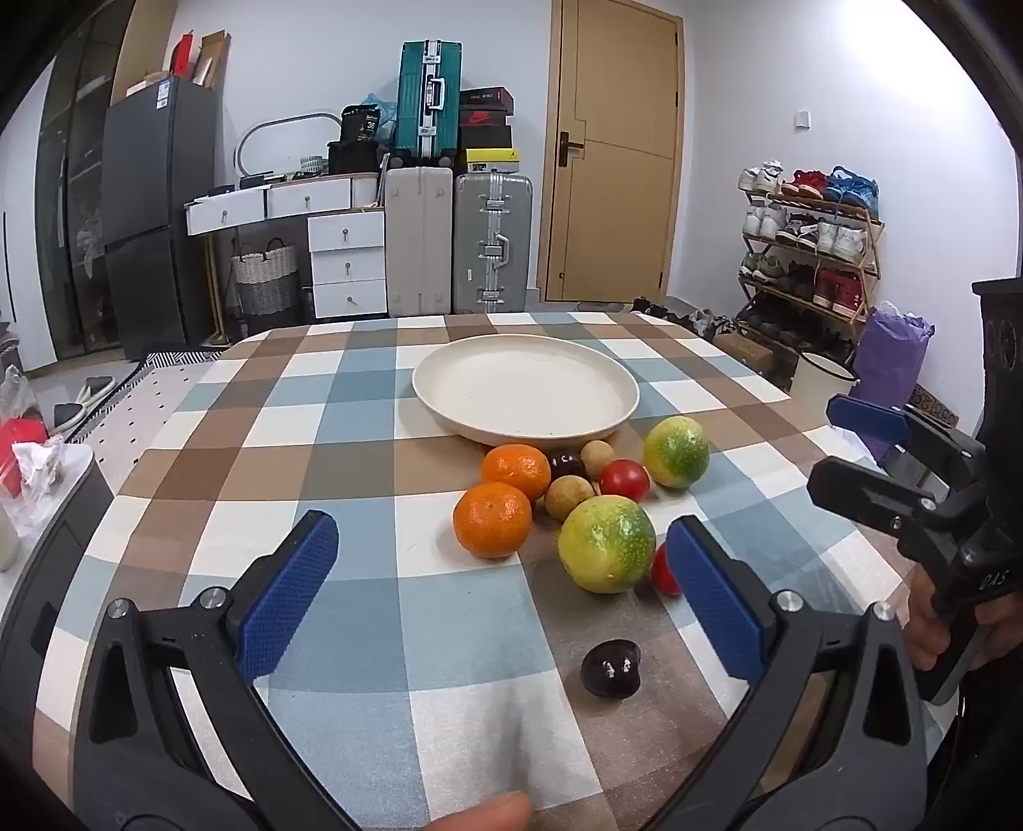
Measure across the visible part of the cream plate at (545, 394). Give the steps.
Actual span ≈ 23.2 cm
Opposite edges: (412, 384), (638, 398)
Apparent span = √((638 − 412)² + (398 − 384)²) = 226 px
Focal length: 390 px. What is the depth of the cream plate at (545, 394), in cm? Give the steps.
Depth = focal length × actual span / apparent span = 390 × 23.2 / 226 = 40.0 cm
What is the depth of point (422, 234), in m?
1.76
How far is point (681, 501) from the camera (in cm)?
29.2
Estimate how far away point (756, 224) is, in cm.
156.5
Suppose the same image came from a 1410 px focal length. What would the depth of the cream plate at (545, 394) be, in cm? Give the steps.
Depth = focal length × actual span / apparent span = 1410 × 23.2 / 226 = 144.7 cm
